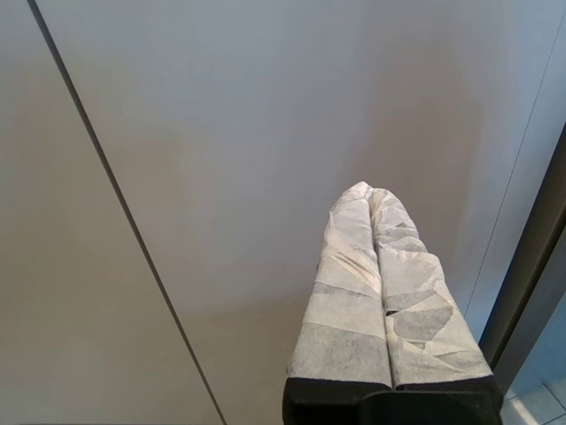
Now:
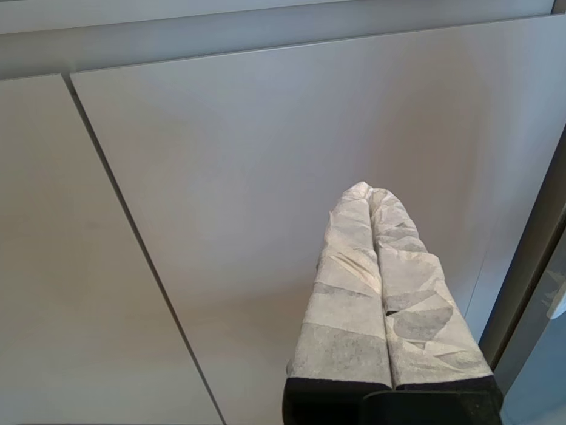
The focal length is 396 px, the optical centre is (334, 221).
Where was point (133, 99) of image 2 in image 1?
out of view
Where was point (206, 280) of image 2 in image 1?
[138, 80]
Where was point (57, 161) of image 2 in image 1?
out of view
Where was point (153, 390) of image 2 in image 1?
[84, 281]
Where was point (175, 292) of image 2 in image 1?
[90, 95]
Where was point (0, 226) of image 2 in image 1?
out of view
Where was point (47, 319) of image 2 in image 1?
out of view
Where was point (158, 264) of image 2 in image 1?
[53, 27]
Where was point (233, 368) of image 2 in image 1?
[196, 260]
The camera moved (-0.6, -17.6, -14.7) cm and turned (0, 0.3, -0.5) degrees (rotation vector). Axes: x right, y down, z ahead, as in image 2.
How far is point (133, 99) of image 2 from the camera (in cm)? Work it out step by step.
In image 1: out of view, so can't triangulate
Depth ≈ 29.2 cm
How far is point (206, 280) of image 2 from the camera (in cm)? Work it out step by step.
In image 1: (138, 80)
Lens distortion: small
With the camera's turn undone = (138, 80) rotated by (0, -0.3, 0.5) degrees = (137, 78)
Shift in y = 78 - 280 = -202 px
Pixels from centre = 78 - 221 = -143 px
Depth = (focal length × move down - pixels from centre × move ahead) / shift = (396 × (-17.6) - (-143) × (-14.7)) / (-202) = (-6969.6 - 2102.1) / (-202) = -9071.7 / (-202) = 44.9 cm
